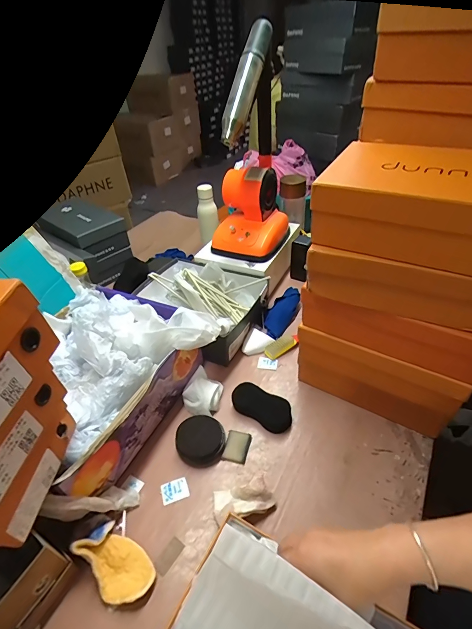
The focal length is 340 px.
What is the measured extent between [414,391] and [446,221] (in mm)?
307

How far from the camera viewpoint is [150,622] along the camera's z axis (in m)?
0.470

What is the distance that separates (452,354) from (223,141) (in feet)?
1.965

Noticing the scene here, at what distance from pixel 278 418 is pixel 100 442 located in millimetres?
333

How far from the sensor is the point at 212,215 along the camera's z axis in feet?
3.562

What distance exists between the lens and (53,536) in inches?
20.33

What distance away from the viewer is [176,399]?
2.388 feet

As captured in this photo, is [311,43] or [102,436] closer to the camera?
[102,436]

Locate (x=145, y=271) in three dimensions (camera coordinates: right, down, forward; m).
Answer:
(-0.249, -0.120, 0.945)

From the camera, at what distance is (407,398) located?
60.1cm

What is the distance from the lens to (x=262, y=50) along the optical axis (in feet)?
2.326

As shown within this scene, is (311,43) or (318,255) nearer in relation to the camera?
(318,255)

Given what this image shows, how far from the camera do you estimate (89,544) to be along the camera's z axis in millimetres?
518

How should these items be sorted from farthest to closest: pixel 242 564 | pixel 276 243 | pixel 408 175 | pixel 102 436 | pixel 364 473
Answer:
pixel 276 243 → pixel 364 473 → pixel 102 436 → pixel 408 175 → pixel 242 564

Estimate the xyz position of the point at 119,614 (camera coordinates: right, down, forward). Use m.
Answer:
(-0.161, 0.416, 0.475)

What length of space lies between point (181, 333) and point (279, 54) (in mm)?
1386

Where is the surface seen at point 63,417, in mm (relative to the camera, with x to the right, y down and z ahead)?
(-251, 150, 499)

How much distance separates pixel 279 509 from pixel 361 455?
182 mm

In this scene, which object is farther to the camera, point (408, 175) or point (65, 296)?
point (65, 296)

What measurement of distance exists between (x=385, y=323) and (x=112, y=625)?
0.578 m

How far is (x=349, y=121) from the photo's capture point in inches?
43.82

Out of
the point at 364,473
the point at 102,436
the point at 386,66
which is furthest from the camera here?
the point at 386,66

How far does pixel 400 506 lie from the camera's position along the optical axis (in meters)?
0.559
